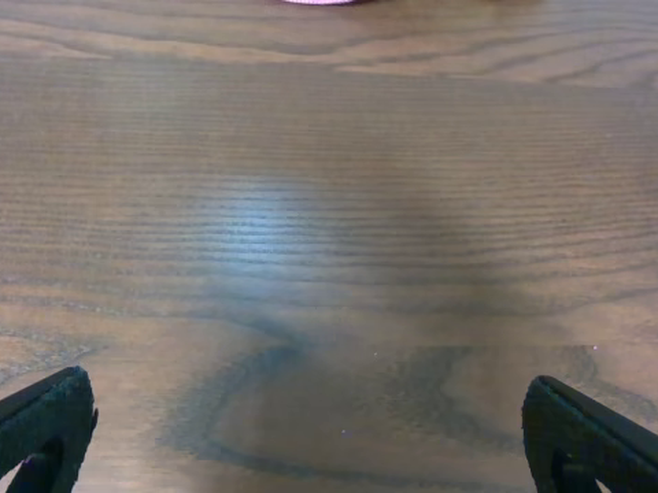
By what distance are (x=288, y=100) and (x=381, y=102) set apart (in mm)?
56

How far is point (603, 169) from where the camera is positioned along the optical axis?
26.5 cm

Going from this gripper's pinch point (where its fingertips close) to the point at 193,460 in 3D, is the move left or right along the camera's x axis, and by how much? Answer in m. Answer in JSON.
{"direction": "left", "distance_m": 0.045}

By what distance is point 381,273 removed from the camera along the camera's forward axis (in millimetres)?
212

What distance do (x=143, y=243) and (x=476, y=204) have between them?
17.0cm

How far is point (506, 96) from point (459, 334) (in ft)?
0.55

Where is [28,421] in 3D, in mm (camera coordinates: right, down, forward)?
(-51, 30, 72)

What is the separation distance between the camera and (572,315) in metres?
0.21

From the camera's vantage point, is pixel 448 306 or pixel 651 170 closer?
pixel 448 306

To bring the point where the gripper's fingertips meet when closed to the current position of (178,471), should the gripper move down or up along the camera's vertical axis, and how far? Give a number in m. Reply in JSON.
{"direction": "down", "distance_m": 0.048}

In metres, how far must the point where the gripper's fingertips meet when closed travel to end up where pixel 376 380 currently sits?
0.10

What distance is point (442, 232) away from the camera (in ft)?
0.75

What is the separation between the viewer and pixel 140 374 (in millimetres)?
174

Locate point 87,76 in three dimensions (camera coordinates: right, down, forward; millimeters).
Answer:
(-140, -99, 248)

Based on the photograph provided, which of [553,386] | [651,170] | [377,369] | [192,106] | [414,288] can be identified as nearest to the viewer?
[553,386]

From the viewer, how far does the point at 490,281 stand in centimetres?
21.7

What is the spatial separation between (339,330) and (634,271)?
156 millimetres

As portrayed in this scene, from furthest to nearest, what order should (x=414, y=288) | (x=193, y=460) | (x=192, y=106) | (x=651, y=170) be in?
(x=651, y=170)
(x=192, y=106)
(x=414, y=288)
(x=193, y=460)

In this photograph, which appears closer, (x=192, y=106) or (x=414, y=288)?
(x=414, y=288)

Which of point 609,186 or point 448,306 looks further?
point 609,186

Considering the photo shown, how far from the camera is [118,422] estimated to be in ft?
0.54

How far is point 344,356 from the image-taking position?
190 millimetres

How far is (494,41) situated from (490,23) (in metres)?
0.02

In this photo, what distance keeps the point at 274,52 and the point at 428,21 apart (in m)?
0.12

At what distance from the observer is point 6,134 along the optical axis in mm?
221

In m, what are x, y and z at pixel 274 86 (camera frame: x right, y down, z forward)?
(-0.032, -0.095, 0.263)

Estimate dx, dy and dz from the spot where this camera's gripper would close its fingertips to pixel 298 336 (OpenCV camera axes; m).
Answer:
(-0.008, 0.004, 0.096)
